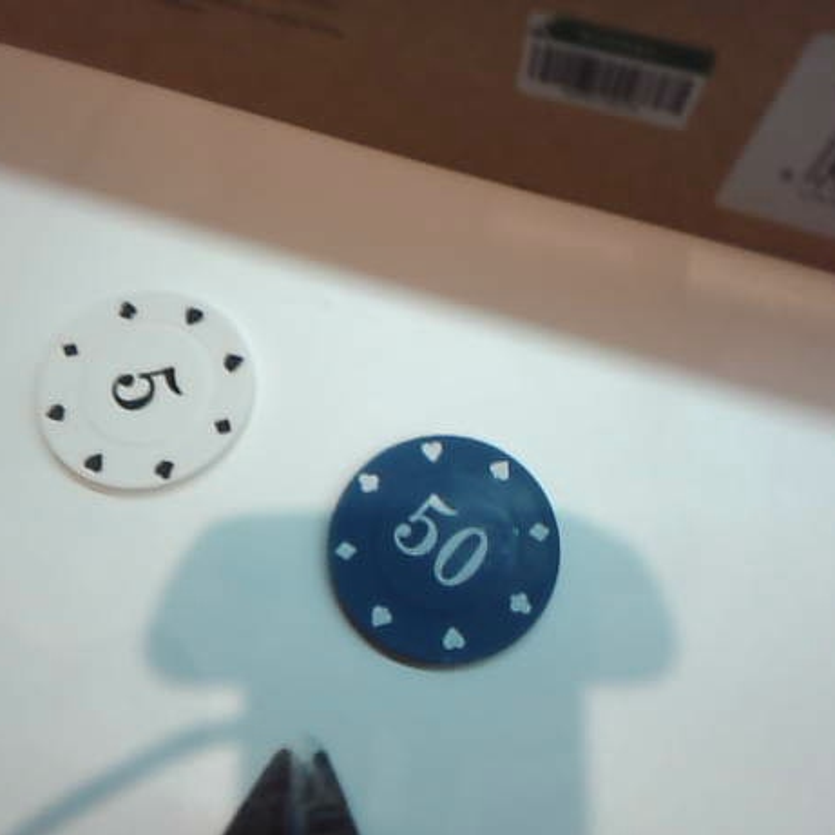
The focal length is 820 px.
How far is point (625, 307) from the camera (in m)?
0.153
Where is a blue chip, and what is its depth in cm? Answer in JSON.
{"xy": [442, 535], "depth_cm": 13.8}
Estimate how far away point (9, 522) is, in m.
0.143
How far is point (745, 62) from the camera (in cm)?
11.9
